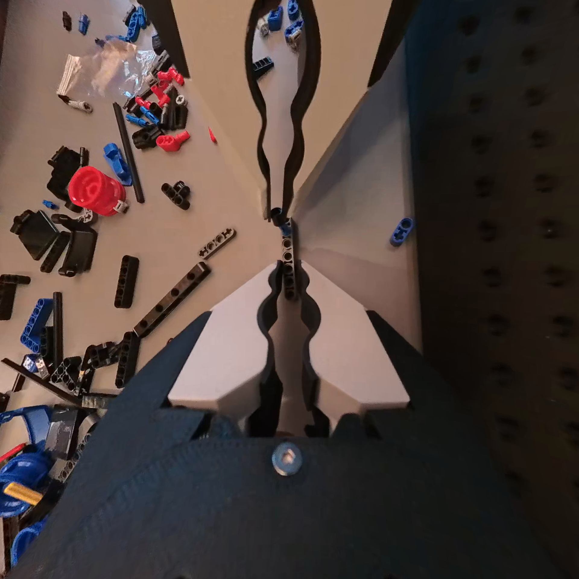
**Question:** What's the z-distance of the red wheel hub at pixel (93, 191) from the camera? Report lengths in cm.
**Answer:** 18.7 centimeters

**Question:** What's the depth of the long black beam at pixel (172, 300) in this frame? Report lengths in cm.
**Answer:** 16.5 centimeters

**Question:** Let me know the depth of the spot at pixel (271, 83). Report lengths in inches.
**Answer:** 6.9 inches

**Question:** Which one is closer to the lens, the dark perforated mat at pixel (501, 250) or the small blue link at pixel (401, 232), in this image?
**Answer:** The dark perforated mat

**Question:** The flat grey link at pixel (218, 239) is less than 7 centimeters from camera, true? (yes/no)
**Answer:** No

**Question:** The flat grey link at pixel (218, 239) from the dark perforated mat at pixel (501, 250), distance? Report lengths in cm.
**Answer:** 15.8 centimeters

